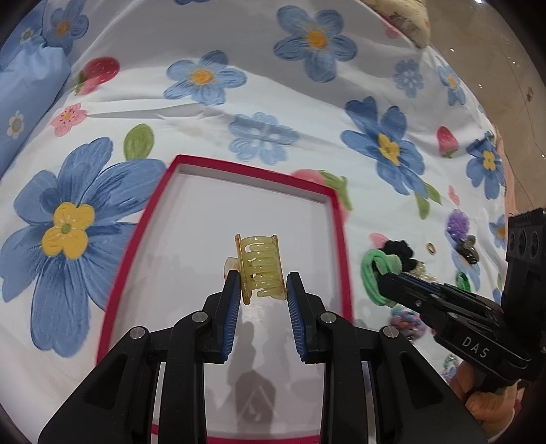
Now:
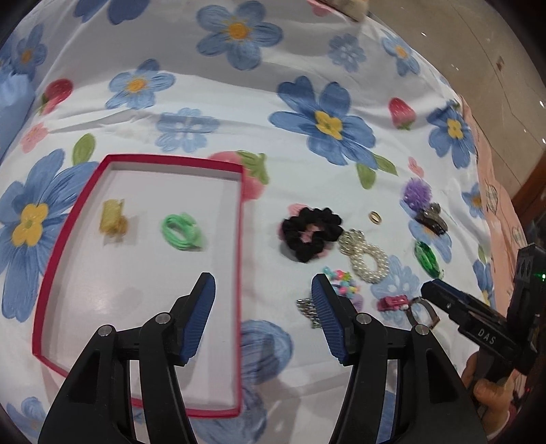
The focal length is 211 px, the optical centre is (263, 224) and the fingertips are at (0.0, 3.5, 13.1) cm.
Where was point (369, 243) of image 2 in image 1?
[428, 273]
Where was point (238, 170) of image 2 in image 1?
[328, 194]
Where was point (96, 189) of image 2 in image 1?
[164, 196]
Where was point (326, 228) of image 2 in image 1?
[405, 261]
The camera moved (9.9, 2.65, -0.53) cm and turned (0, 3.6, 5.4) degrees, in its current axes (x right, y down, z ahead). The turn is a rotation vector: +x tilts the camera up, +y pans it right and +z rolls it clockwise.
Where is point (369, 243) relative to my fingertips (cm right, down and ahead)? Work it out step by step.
Same point in image 1: (428, 273)
Lens distortion: too large to triangulate
Estimated depth ~ 27.2 cm
Right of the camera ~ 15.1 cm
Down from the camera ~ 2.7 cm
Offset = (right, down, depth) - fingertips = (15.1, 2.7, 27.2) - (0.0, 3.5, 13.1) = (15.1, -0.8, 14.1) cm
Between the fingers? no
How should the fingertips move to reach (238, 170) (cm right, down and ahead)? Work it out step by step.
Same point in image 1: (328, 194)
Lens distortion: small
Without the rotation = (328, 194) rotated by (0, -3.6, -5.4) degrees = (311, 189)
Parallax in x = 311 - 238 = 73 px
Pixels from centre = 311 - 263 = 48 px
Depth = (focal length * move right - pixels from centre * move ahead) / parallax = (211 * 9.9 - 48 * (-0.53)) / 73 = (2088.9 - (-25.44)) / 73 = 2114.34 / 73 = 29.0 cm
Right of the camera ~ -3.5 cm
Down from the camera ~ -7.6 cm
Offset = (right, down, depth) - fingertips = (-3.5, -7.6, 29.0) - (0.0, 3.5, 13.1) = (-3.5, -11.1, 15.9) cm
Between the fingers? no
